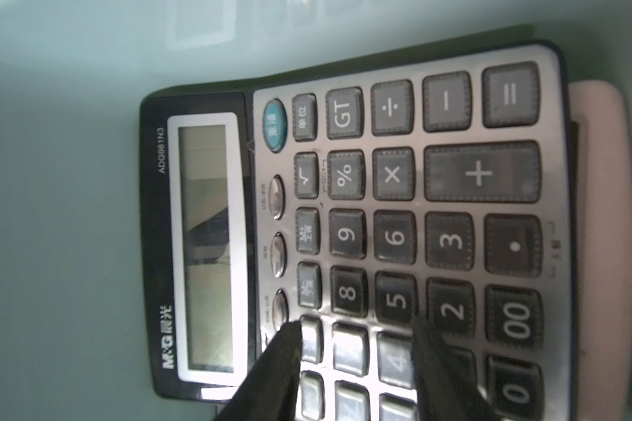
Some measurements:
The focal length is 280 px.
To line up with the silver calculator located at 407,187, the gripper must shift right.
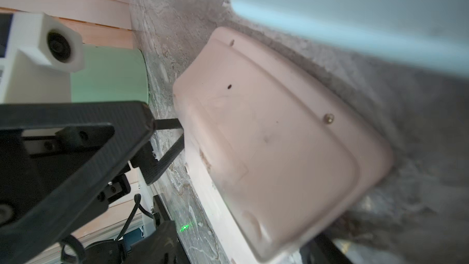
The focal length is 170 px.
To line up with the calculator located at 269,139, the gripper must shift right.
